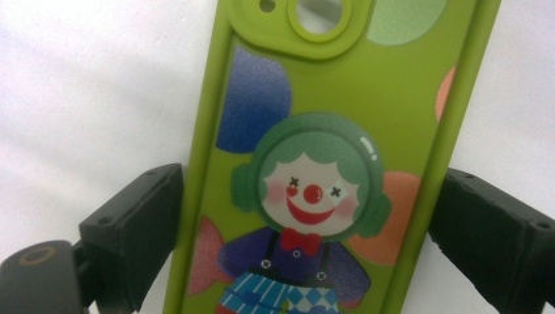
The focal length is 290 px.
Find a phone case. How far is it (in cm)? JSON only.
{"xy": [335, 94], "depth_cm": 7.4}
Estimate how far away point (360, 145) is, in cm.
7.6
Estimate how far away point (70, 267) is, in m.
0.051
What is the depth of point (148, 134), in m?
0.096
